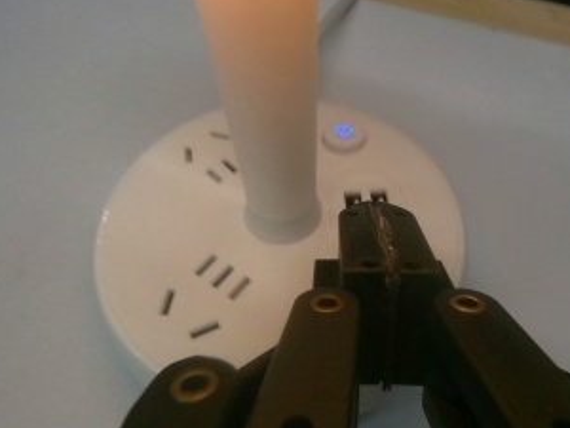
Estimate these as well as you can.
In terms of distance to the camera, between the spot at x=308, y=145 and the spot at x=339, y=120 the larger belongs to the spot at x=339, y=120.
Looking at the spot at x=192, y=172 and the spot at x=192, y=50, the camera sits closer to the spot at x=192, y=172.
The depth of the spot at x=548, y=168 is 7.0 inches.
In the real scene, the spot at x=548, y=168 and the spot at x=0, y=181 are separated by 9.5 inches, point to point.
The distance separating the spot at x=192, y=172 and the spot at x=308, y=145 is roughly 2.2 inches.
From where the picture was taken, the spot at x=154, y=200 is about 5.4 inches away.
